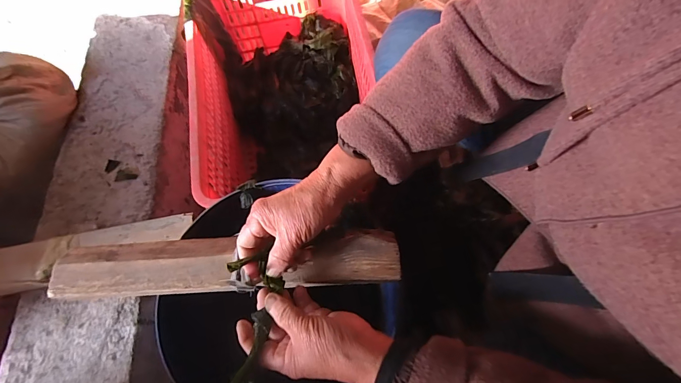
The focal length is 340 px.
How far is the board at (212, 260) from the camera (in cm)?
38.8
